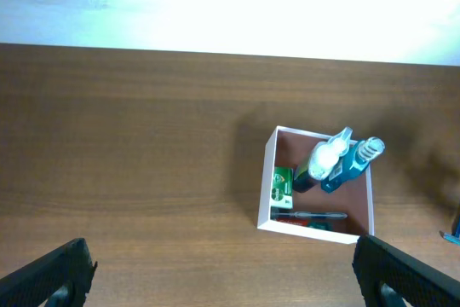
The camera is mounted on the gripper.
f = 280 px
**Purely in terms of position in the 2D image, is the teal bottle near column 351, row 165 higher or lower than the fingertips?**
higher

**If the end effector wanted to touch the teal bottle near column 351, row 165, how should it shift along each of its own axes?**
21.9cm right, then 16.1cm down, then 35.8cm forward

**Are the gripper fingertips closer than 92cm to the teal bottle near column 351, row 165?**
yes

